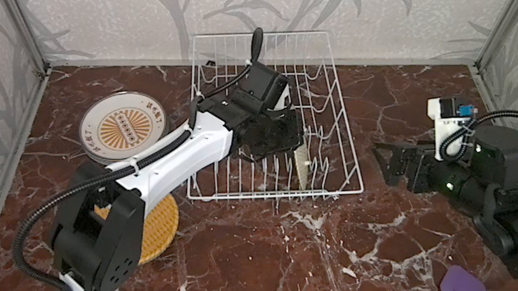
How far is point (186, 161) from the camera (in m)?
0.581
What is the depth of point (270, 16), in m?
1.170
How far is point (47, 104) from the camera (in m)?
1.161
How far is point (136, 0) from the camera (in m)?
1.131
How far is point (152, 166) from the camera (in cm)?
54.6
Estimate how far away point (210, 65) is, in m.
1.258
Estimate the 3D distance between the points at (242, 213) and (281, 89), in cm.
33.9
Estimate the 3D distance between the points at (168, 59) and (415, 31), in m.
0.663
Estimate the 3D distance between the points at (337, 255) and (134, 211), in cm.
54.8
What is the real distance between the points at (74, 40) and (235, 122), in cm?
74.5
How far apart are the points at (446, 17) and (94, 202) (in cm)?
98.9
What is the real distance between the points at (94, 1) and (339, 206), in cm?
74.5
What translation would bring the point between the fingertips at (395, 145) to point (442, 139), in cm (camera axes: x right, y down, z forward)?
3.1, -1.8, -11.0
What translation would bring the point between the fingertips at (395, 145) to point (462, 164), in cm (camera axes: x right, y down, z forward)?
5.6, 1.6, -11.8
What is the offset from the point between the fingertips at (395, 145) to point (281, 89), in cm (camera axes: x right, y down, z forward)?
-19.4, -9.2, -3.5
